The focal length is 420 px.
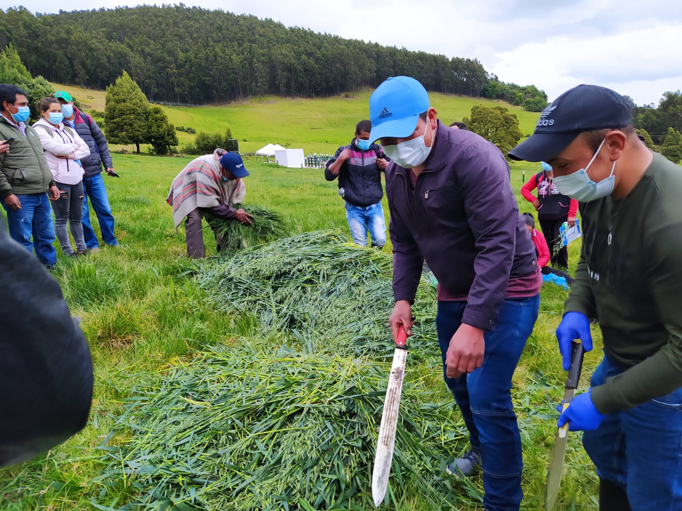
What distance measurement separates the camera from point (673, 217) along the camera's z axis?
3.96ft

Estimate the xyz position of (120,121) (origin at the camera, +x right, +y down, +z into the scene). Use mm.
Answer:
(-22232, -13537, 42375)

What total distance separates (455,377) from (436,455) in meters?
0.84

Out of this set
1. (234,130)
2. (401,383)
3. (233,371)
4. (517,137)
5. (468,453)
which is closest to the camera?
(401,383)

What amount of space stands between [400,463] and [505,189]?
1.55 m

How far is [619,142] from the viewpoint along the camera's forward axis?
4.52ft

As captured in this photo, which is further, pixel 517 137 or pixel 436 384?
pixel 517 137

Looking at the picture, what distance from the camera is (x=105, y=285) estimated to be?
4.53 m

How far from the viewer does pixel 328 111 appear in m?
79.6

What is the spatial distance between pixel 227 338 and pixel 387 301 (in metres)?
1.61

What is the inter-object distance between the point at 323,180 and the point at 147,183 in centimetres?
893

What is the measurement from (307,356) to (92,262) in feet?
12.7

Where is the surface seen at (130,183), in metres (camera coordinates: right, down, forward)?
(-6.89, -2.37, 13.75)

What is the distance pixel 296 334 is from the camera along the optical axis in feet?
12.8

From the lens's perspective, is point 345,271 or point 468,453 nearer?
point 468,453

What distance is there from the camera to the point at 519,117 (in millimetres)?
66750

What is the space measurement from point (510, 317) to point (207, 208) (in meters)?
4.67

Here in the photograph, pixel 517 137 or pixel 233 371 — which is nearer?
pixel 233 371

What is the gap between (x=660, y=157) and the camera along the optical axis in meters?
1.39

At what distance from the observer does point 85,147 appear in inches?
234

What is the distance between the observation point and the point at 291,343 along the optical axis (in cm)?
385

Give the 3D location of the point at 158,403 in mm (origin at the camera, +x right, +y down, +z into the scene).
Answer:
(-1222, 993, 2814)

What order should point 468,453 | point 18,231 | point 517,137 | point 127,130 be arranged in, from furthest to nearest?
point 127,130 > point 517,137 > point 18,231 > point 468,453
